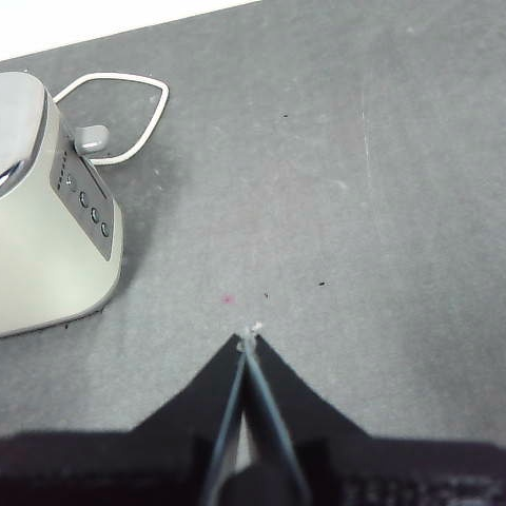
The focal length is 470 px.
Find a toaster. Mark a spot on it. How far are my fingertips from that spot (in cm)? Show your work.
Where the fingertips would meet: pixel (253, 343), depth ≈ 13.4 cm
Toaster: pixel (15, 218), depth ≈ 33.8 cm
Forward = object depth − fingertip depth = 33.8 − 13.4 = 20.4 cm
Right of the fingertips ≈ -16.9 cm
Down from the fingertips ≈ -4.9 cm
Straight-line distance = √(forward² + right² + down²) = √(20.4² + (-16.9)² + (-4.9)²) = 26.9 cm
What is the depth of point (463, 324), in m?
0.394
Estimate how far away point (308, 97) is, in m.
0.588
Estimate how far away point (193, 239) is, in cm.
49.2
